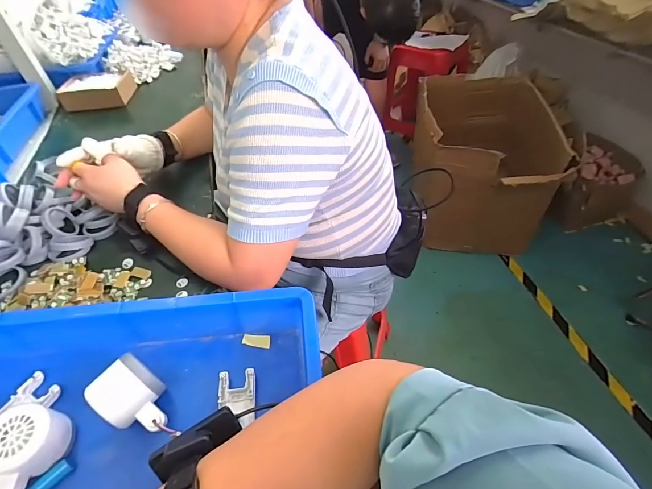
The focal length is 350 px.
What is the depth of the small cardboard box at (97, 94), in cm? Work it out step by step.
Endpoints: (56, 95), (137, 88)
Actual size ≈ 22.5 cm
Size in pixels = √((137 - 56)² + (95 - 88)²) = 81 px
Depth = focal length · actual size / size in pixels = 350 · 22.5 / 81 = 97.2 cm
